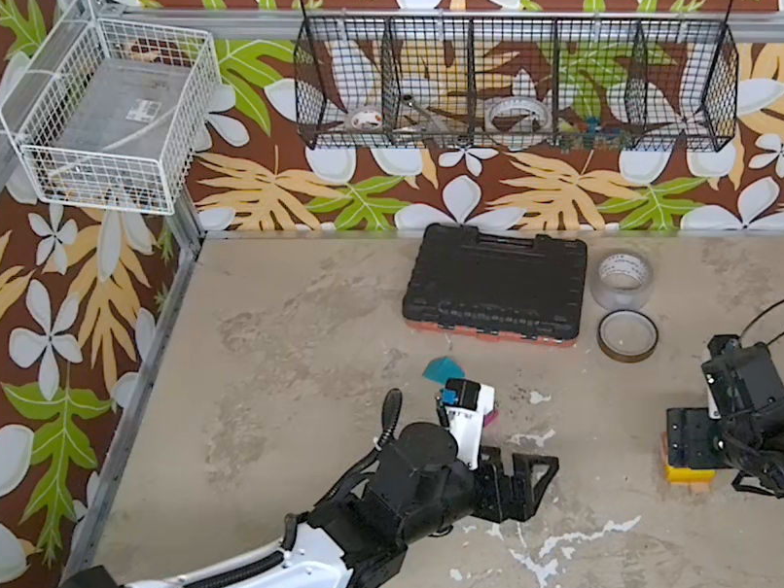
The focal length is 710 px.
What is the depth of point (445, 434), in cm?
66.9
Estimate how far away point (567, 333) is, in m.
1.05
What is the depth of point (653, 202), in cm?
122.1
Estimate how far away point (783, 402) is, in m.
0.67
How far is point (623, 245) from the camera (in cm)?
121.9
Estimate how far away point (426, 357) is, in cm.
107.0
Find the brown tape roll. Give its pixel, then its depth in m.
(625, 335), 1.093 m
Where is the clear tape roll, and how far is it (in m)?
(623, 279), 1.164 m
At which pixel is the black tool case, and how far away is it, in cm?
(523, 290), 108.7 cm
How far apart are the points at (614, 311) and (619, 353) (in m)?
0.08
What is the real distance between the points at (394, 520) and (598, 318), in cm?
56.3
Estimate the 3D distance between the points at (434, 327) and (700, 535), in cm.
46.9
